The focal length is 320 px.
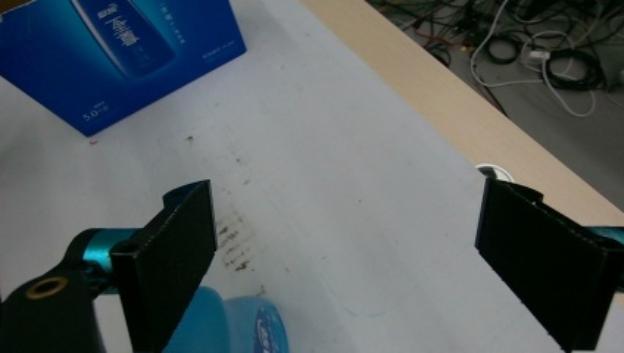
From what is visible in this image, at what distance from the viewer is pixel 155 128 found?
0.42 m

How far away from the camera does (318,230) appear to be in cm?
33.9

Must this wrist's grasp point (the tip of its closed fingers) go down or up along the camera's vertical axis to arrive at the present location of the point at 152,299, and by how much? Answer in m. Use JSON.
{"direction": "down", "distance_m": 0.019}

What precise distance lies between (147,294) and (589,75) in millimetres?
1558

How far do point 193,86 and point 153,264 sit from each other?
16.74 inches

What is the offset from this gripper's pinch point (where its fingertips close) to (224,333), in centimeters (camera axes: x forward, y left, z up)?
(5.2, 5.4, -7.5)

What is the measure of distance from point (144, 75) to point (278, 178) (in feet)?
0.72

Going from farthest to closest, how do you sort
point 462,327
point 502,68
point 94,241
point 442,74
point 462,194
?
point 502,68, point 442,74, point 462,194, point 462,327, point 94,241

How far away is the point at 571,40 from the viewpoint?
1.22 meters

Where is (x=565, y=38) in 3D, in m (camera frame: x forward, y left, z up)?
(1.230, -0.985, 0.531)

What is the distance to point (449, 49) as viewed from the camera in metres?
1.30

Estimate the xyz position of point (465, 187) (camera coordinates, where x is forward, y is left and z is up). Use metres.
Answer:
(0.341, -0.165, -0.012)

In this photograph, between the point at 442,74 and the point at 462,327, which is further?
the point at 442,74

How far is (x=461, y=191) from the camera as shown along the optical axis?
0.34m

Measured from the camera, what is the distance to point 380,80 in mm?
416

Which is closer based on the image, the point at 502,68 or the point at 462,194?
the point at 462,194

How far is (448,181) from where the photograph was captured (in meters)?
0.35

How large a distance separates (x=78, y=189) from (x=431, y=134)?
435 mm

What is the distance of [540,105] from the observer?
114.6 centimetres

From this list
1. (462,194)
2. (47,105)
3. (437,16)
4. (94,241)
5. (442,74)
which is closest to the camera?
(94,241)

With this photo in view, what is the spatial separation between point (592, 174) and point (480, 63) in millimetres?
547

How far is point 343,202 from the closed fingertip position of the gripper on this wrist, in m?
0.24

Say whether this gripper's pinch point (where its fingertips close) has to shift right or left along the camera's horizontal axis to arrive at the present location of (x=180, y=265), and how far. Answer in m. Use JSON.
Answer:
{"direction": "left", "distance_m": 0.041}

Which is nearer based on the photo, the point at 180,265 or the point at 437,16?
the point at 180,265

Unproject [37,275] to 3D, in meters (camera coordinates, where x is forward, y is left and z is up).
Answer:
(0.353, 0.304, -0.111)

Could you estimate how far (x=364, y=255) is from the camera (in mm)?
323

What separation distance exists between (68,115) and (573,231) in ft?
1.58
